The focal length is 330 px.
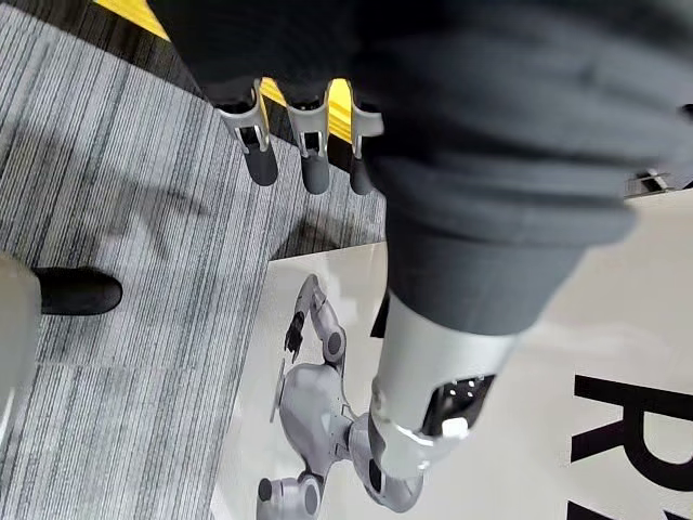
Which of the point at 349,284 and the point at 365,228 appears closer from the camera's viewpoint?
the point at 349,284

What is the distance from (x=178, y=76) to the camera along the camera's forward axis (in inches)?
23.25

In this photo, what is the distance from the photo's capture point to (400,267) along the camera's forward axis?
0.260 ft

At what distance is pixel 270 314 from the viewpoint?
2.127ft

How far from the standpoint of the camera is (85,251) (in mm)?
493

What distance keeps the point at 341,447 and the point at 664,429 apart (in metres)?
0.289

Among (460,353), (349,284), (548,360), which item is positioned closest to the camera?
(460,353)

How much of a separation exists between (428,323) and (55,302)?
0.586m

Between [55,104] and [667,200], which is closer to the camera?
[667,200]

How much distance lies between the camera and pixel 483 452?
247 millimetres

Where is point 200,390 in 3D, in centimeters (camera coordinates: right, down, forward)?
(-27.7, 21.8, 57.8)

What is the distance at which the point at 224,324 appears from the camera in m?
0.609

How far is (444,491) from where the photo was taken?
0.864ft

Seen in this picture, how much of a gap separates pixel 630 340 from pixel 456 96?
22.2cm

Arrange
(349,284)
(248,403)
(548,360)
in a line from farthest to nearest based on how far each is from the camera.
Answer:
1. (248,403)
2. (349,284)
3. (548,360)

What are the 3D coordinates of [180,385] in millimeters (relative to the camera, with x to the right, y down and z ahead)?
(-305, 202, 563)

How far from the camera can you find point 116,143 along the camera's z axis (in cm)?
52.2

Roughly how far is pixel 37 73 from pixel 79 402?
488 mm

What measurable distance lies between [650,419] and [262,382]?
0.549m

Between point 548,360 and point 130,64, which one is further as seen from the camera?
point 130,64

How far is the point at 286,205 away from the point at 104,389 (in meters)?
0.448

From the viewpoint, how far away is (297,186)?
726 mm

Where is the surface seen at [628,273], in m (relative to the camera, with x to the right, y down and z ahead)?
(0.172, 0.004, 0.209)
